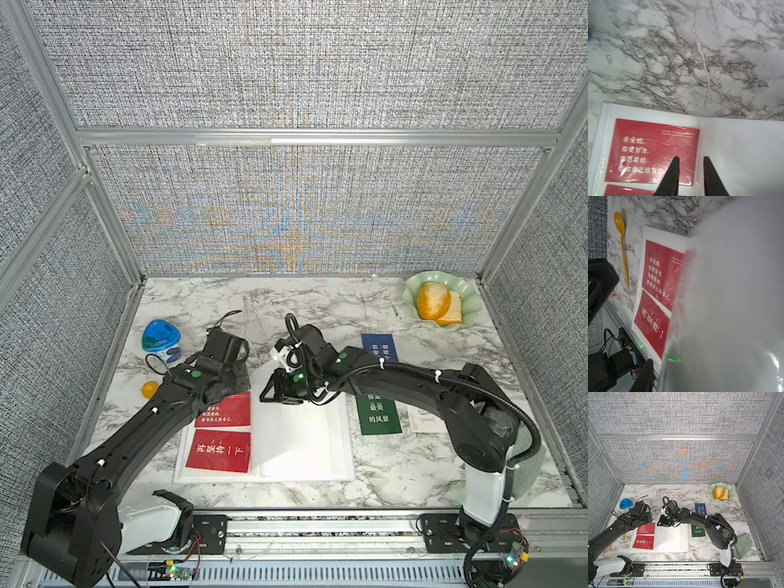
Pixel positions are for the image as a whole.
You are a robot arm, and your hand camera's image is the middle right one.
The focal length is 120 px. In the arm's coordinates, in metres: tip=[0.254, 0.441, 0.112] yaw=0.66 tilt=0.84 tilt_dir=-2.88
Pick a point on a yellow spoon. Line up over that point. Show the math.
Yellow spoon: pixel (621, 242)
Where the gripper would land: (718, 332)
Error right in the image ≈ -0.265 m
Error up in the image ≈ 0.149 m
Image right, in the arm's axes = (cos(yaw), sin(yaw)) = (cos(0.66), sin(0.66)) = (0.790, 0.613)
Image up, in the arm's axes = (-sin(yaw), cos(yaw)) = (-0.613, 0.790)
Move = error right × image right + error up × image up = -0.265 × (0.790, 0.613) + 0.149 × (-0.613, 0.790) = (-0.301, -0.045) m
Goal = tip + move = (0.254, 0.441) + (-0.301, -0.045) = (-0.047, 0.396) m
Distance to move = √((-0.301)² + (-0.045)²) = 0.304 m
Lined up to begin with (within 0.02 m)? 0.304 ≥ 0.02, so no
